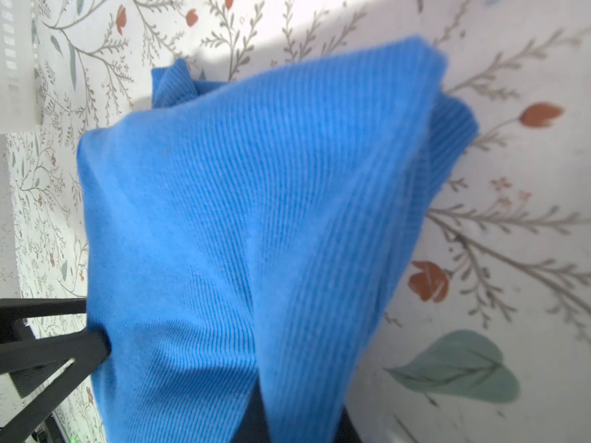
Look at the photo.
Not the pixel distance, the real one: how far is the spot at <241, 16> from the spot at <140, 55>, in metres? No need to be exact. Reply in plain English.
Measured point to point, the spot at <241, 16> and the spot at <140, 55> are 0.09 m apart.

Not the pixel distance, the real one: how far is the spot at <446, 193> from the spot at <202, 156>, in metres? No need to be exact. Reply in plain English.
Measured point to point, the spot at <446, 193> and the spot at <202, 156> are 0.08 m apart.

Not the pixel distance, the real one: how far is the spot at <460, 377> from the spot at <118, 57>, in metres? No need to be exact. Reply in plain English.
Measured point to point, the spot at <460, 377> and the spot at <118, 57> are 0.25 m apart.

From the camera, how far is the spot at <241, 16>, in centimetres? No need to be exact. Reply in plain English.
The distance from the camera to the spot at <241, 16> is 10 cm.

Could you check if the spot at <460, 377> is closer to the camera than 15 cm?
yes

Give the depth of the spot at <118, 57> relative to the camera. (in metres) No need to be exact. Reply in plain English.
In this image, the depth of the spot at <118, 57> is roughly 0.17 m.

